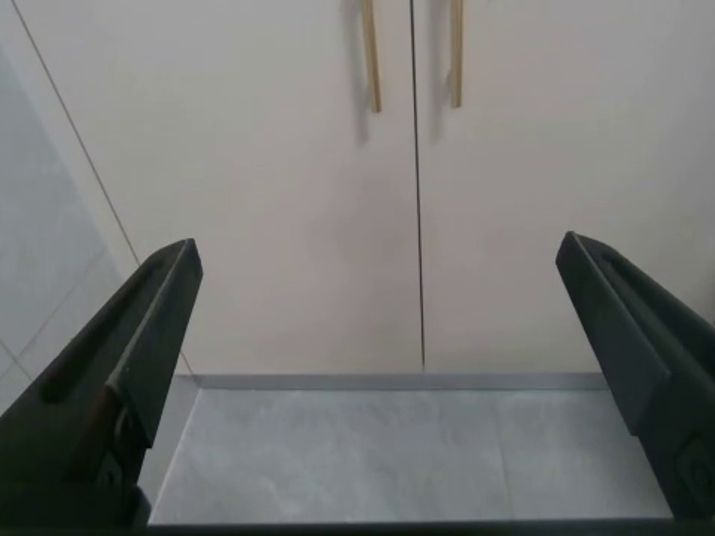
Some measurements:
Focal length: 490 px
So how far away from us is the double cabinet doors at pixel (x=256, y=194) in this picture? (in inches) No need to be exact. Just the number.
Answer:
24
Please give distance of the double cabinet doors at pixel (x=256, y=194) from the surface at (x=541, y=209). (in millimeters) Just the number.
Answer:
358
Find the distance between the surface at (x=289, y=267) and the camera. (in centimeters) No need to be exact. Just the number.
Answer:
68
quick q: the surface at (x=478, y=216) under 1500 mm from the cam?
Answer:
yes
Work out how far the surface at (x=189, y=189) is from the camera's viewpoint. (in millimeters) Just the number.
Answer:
609
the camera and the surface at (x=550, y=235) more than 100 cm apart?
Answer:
no
